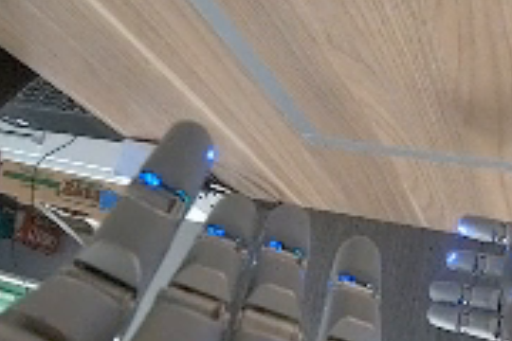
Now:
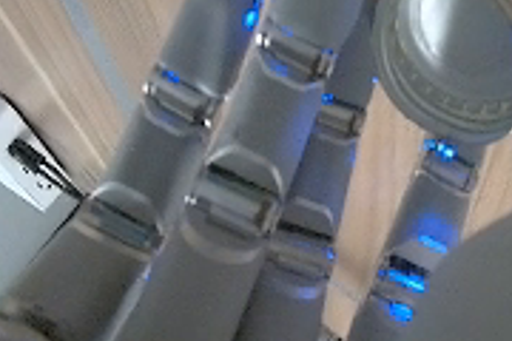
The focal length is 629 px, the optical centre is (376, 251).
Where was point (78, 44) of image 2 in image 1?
[229, 59]
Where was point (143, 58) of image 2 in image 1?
[284, 41]
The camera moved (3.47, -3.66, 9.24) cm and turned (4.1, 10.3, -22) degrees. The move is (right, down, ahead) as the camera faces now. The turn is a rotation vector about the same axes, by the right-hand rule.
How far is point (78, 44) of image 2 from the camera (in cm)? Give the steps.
In image 1: (229, 59)
Lens distortion: small, but non-square pixels can throw off triangulation
Depth by eye ≈ 37.7 cm
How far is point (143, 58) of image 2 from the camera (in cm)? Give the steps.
In image 1: (284, 41)
Lens distortion: small, but non-square pixels can throw off triangulation
Depth by eye ≈ 33.9 cm
